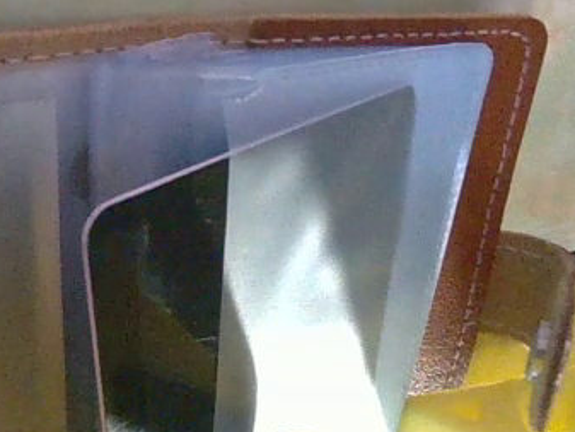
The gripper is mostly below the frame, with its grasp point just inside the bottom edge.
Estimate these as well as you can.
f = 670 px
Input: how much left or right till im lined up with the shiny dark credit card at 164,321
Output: Around 0.5 centimetres left.
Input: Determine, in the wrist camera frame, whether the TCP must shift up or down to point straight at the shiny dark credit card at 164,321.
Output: Direction: up.
